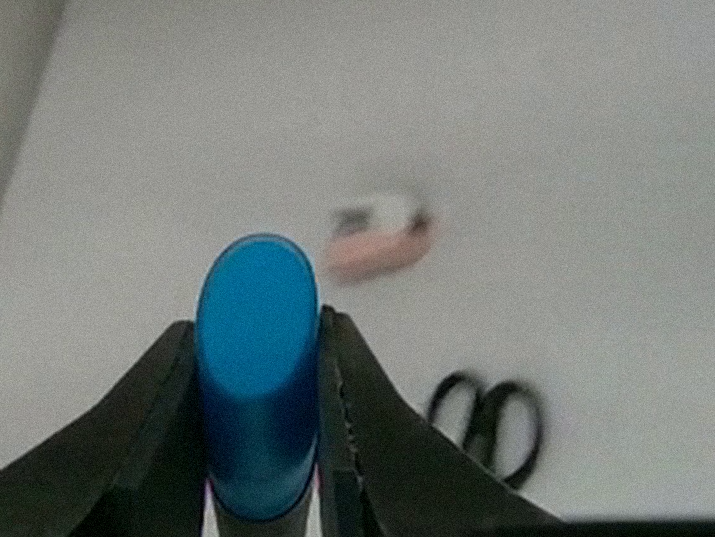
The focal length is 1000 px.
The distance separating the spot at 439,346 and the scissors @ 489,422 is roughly 5 cm.
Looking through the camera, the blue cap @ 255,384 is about 12 cm away.
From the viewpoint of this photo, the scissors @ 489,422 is 48 cm away.
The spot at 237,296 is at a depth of 13 cm.
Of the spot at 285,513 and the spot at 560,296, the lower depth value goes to the spot at 285,513.
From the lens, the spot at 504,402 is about 48 cm away.
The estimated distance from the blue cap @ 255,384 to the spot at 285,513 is 3 cm.
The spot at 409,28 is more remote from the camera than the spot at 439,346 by 8 cm.
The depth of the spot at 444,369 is 51 cm.
